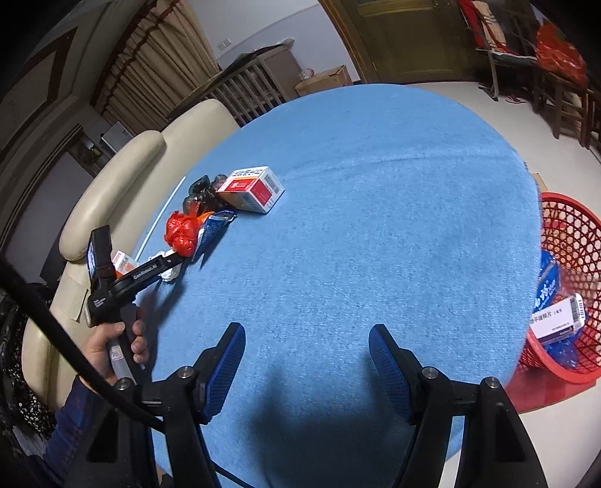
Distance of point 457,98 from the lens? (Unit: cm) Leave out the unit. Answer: 122.1
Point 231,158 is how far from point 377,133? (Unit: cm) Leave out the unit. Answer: 36.7
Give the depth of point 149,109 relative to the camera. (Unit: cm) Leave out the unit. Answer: 239.4
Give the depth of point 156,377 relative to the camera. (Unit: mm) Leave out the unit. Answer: 244
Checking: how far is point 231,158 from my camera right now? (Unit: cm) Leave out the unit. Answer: 50.8
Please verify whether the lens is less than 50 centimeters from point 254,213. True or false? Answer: True
